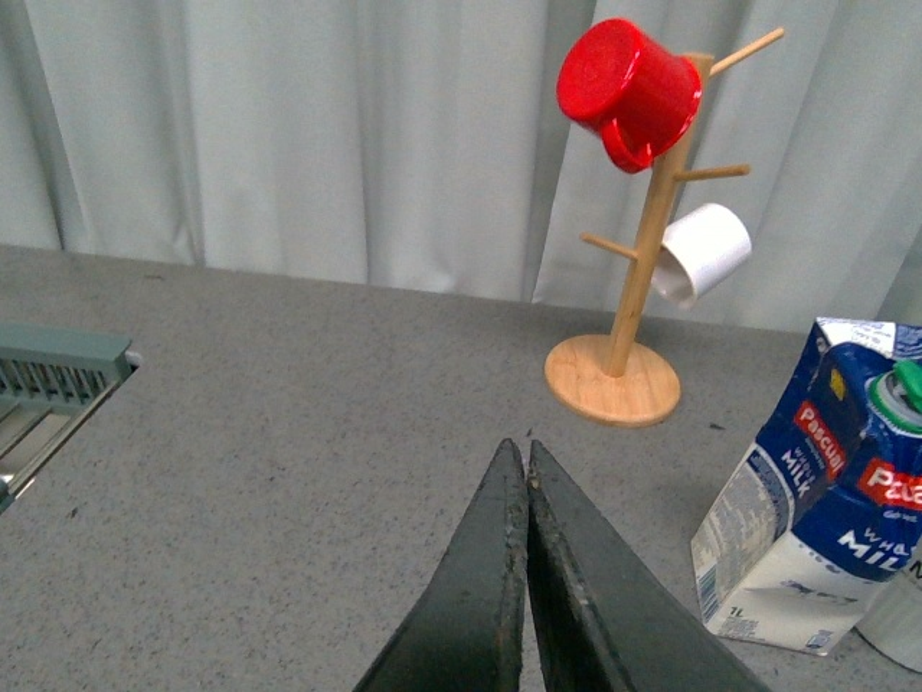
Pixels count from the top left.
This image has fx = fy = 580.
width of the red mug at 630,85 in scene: 9 cm
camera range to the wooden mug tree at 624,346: 53 cm
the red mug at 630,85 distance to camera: 35 cm
